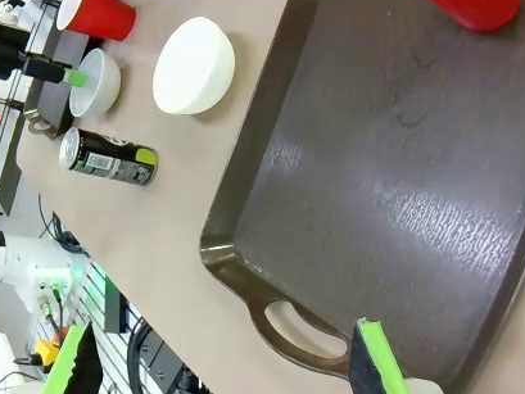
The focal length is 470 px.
Edge to edge, the can at column 96, row 154 spans 4.7 centimetres.
The 3D distance between the can at column 96, row 154 and the white bowl at column 195, row 62 comes to 15.9 centimetres.
The distance of the red cup at column 90, row 10 from the tray at column 387, row 189 is about 54.6 centimetres.
Along the camera's viewing axis, the red cup at column 90, row 10 is 66.9 centimetres out.
